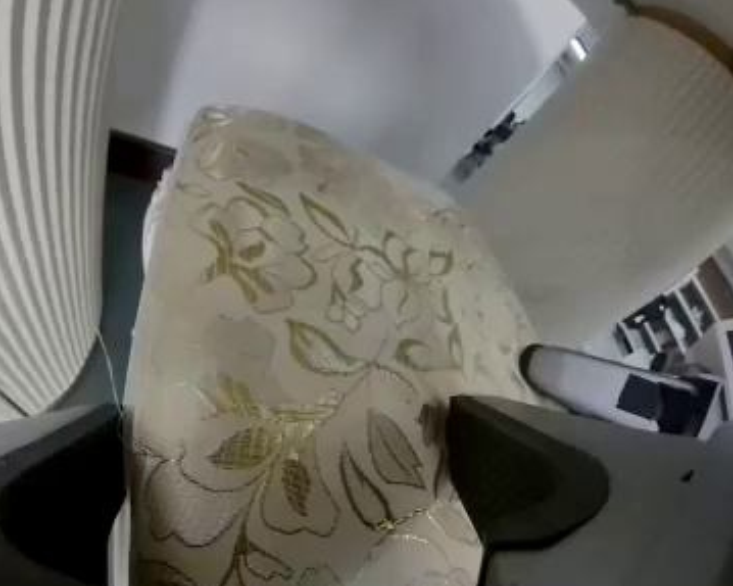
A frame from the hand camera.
Input: Which of the spot at x=231, y=86 and the spot at x=478, y=109 is at the front, depth-wise?
1) the spot at x=478, y=109
2) the spot at x=231, y=86
Output: 2
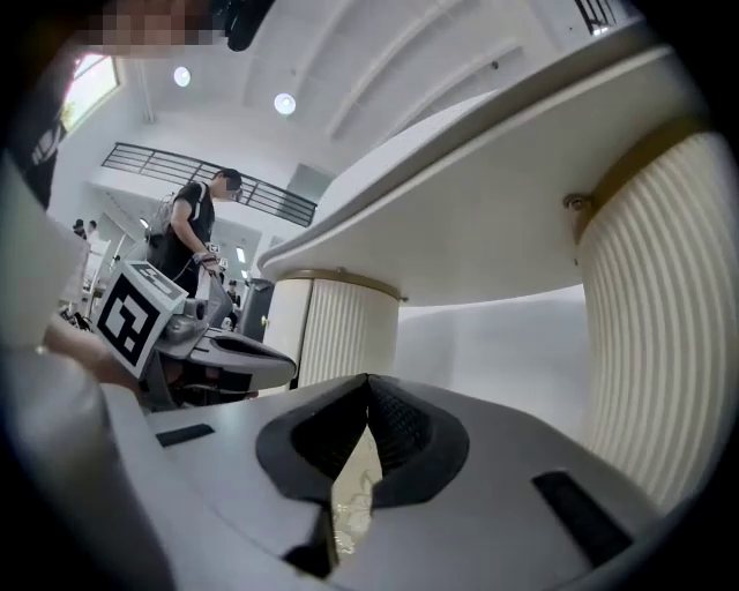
Input: Which of the spot at x=479, y=320 and the spot at x=350, y=313 is at the front, depth-wise?
1) the spot at x=350, y=313
2) the spot at x=479, y=320
Output: 1
